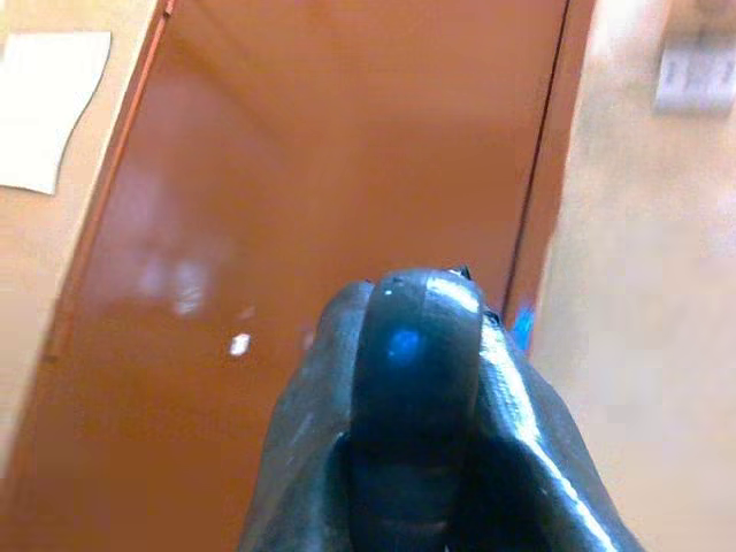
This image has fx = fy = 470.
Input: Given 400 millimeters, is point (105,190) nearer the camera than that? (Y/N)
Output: N
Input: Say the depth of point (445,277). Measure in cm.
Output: 6.6 centimeters
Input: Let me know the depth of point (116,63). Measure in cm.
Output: 99.8 centimeters
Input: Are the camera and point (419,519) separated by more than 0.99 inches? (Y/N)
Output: Y
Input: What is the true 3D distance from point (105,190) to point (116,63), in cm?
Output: 28.6 centimeters
